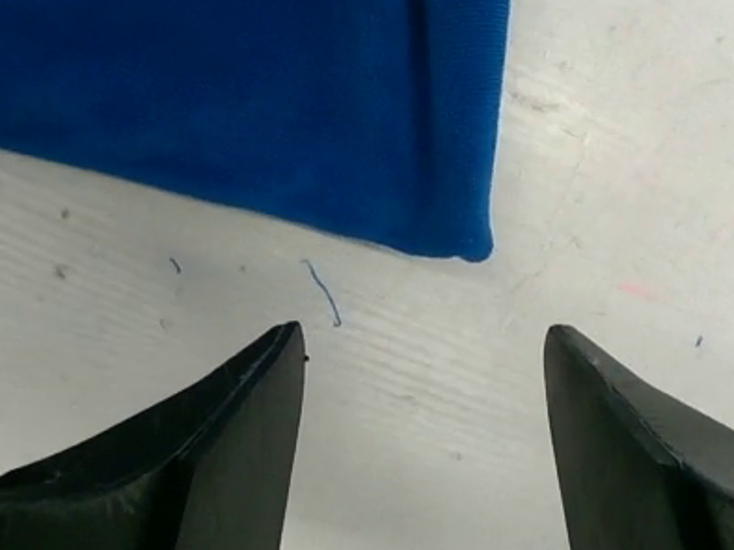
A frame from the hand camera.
Query: Please report the distance between the lens and pixel 36,103.
Result: Around 0.200 m.
Query: How far is it from pixel 686,329 over to pixel 369,297?
Result: About 0.116 m.
Query: Can you tell me whether pixel 41,284 or pixel 21,480 is closer to the camera?
Result: Should be pixel 21,480.
Query: I want to know how far pixel 267,390 is from the camera.
Result: I'd say 0.117 m.
Query: How far is pixel 727,513 to pixel 41,284?
Result: The distance is about 0.200 m.
Query: Tell me how far into the scene pixel 686,329 sits, measured from the camera.
Result: 0.254 m or so.
Query: Is pixel 727,513 or is pixel 369,297 the farther one from the camera?
Result: The farther one is pixel 369,297.
